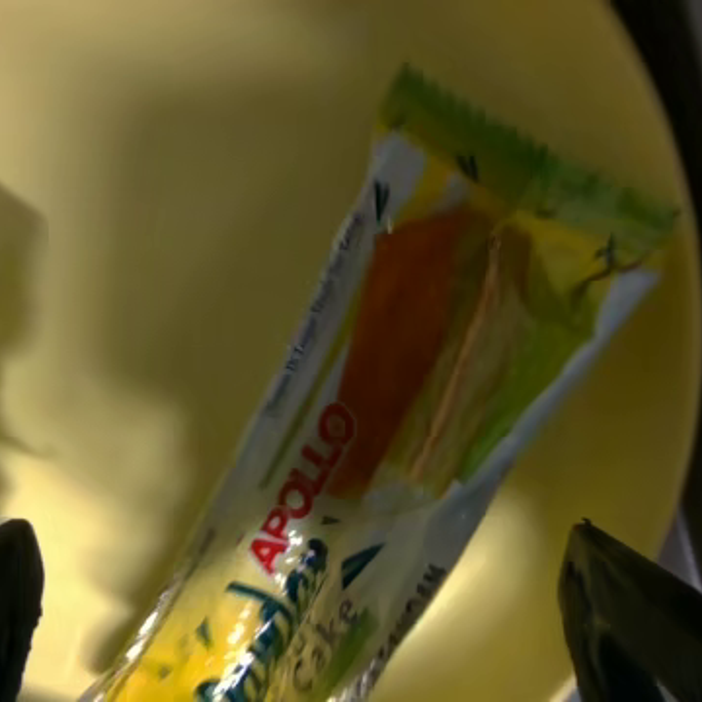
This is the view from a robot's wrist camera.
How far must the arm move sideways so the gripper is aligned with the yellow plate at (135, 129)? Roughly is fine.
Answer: 0.03m to the left.
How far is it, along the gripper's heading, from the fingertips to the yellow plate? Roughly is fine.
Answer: 0.06m.
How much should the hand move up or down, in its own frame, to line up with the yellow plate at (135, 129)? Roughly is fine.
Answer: 0.06m up.
